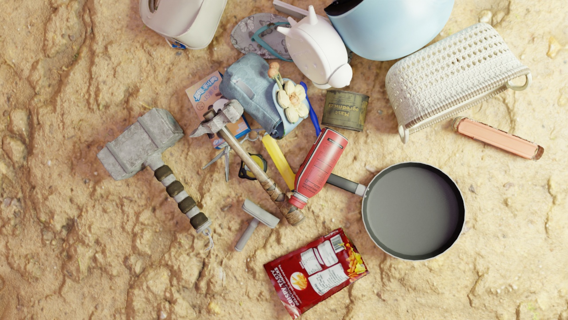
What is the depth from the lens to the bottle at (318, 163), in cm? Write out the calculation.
Opposite edges: (336, 131), (295, 206)
Actual size across the line of sight ≈ 18.0 cm
Size in pixels = √((336 − 295)² + (206 − 131)²) = 85 px
Focal length ≈ 410 px
Depth = focal length × actual size ÷ size in pixels = 410 × 18.0 ÷ 85 = 86.8 cm
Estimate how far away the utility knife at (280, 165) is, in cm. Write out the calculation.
Opposite edges: (264, 134), (294, 185)
Actual size across the line of sight ≈ 13.2 cm
Size in pixels = √((294 − 264)² + (185 − 134)²) = 59 px
Depth = focal length × actual size ÷ size in pixels = 410 × 13.2 ÷ 59 = 91.7 cm
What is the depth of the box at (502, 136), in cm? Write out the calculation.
Opposite edges: (453, 120), (542, 154)
Actual size across the line of sight ≈ 19.7 cm
Size in pixels = √((542 − 453)² + (154 − 120)²) = 95 px
Depth = focal length × actual size ÷ size in pixels = 410 × 19.7 ÷ 95 = 85.0 cm
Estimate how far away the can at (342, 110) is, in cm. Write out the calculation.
Opposite edges: (324, 106), (366, 113)
Actual size across the line of sight ≈ 8.9 cm
Size in pixels = √((366 − 324)² + (113 − 106)²) = 43 px
Depth = focal length × actual size ÷ size in pixels = 410 × 8.9 ÷ 43 = 84.9 cm
